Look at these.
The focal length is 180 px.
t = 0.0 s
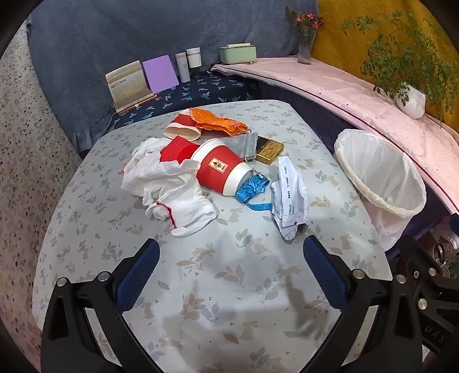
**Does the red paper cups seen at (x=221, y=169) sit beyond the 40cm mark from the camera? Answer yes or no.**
no

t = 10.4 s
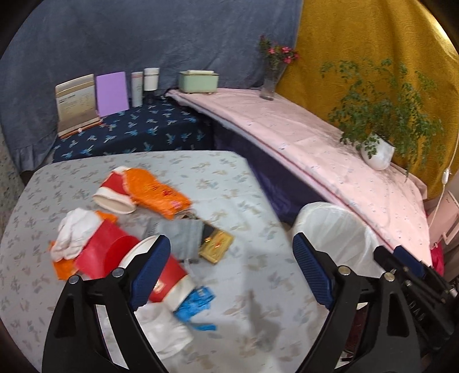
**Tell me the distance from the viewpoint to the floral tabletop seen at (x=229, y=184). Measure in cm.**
Approximately 38.3cm.

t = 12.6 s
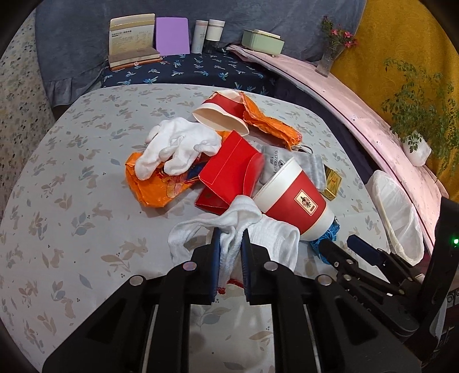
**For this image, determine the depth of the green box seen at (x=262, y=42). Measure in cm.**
Approximately 63.0cm.

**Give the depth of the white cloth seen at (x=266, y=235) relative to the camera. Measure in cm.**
The depth is 12.8cm.

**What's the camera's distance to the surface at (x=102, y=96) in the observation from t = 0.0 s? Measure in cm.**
Its depth is about 66.1cm.

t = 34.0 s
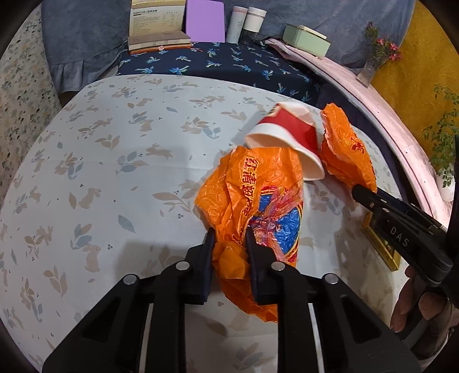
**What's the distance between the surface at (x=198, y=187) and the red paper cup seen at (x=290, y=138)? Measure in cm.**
My estimate is 9.6cm.

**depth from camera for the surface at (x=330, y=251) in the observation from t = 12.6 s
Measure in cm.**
The surface at (x=330, y=251) in the observation from t = 12.6 s sits about 14.3cm away.

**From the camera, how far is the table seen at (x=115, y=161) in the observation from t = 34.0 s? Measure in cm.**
14.8cm from the camera.

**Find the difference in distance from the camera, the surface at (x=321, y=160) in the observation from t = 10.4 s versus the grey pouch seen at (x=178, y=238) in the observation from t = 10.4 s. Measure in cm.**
About 24.0cm.

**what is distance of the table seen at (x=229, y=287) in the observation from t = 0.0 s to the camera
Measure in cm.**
It's roughly 17.7cm from the lens.

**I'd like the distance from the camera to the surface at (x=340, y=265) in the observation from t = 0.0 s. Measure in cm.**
Estimated at 7.1cm.

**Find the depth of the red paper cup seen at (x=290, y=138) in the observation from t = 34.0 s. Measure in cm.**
It's about 15.6cm away.

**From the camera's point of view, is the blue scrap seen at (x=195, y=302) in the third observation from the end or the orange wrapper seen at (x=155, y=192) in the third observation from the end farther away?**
The orange wrapper lies farther out.

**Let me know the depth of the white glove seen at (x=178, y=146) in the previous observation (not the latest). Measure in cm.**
17.3cm from the camera.

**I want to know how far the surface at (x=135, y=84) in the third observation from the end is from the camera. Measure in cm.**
Maybe 69.1cm.

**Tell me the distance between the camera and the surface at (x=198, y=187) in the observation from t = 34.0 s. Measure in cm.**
15.2cm, roughly.

